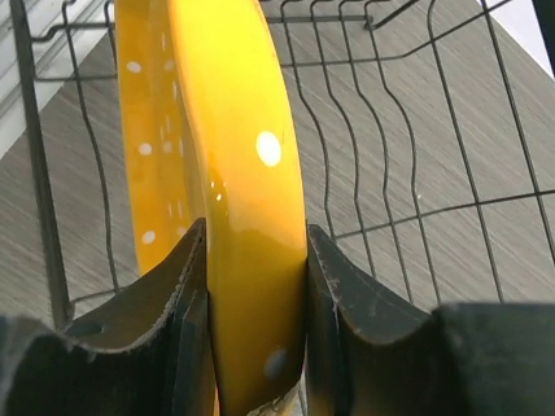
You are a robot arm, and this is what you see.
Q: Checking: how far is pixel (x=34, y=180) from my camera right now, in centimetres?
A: 29.6 centimetres
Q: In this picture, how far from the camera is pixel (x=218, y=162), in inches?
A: 4.0 inches
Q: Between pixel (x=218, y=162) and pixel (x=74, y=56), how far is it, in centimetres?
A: 26.6 centimetres
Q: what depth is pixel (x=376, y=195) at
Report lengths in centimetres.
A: 42.1 centimetres
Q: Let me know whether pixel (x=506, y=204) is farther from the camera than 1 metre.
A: No
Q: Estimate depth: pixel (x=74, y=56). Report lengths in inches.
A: 12.6 inches
